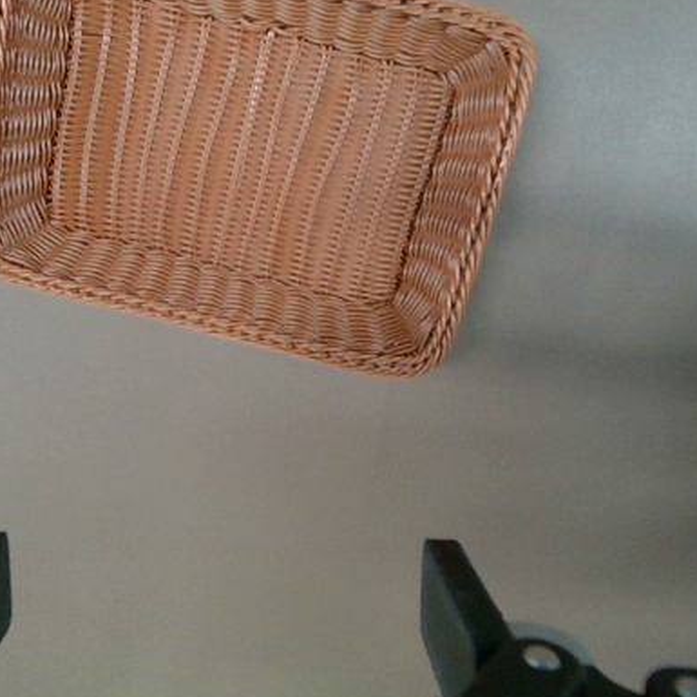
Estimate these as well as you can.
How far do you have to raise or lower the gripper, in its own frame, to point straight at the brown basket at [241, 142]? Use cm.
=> 15.5 cm up
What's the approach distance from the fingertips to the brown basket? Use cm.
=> about 36.1 cm
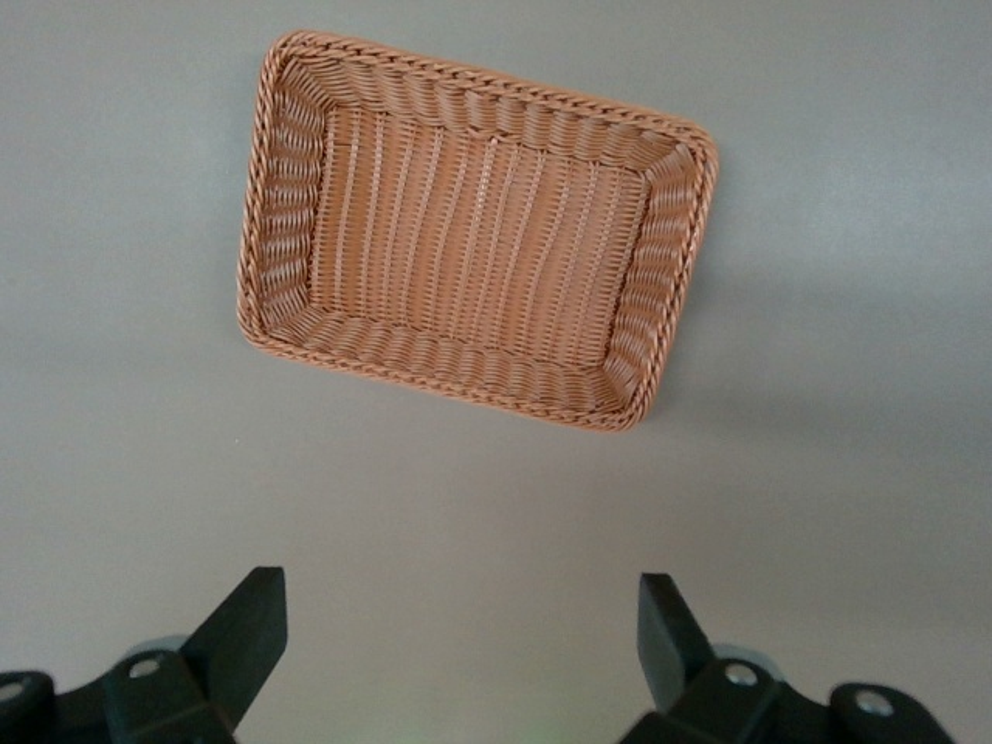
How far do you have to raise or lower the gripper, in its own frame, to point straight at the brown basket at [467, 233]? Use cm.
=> 15.5 cm up
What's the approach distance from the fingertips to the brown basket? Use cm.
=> about 36.5 cm
